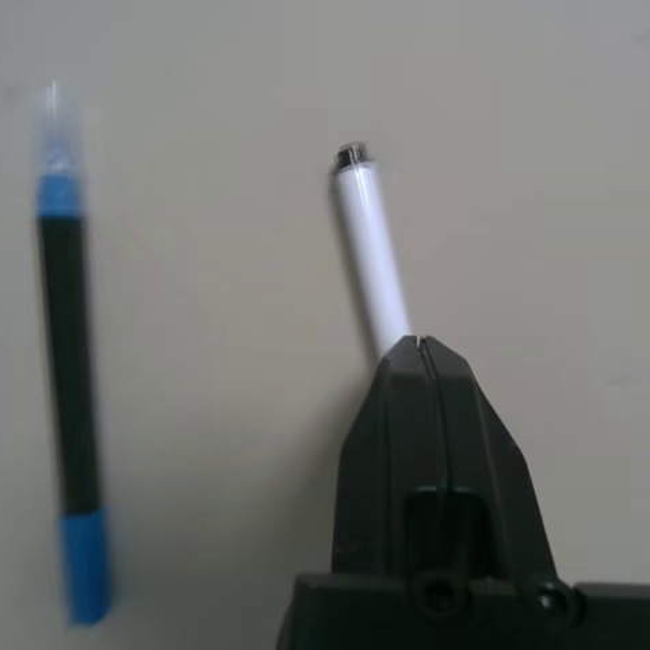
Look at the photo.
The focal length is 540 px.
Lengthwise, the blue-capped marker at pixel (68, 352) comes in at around 17.0 centimetres.
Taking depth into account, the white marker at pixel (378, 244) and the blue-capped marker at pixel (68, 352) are 10.4 centimetres apart.
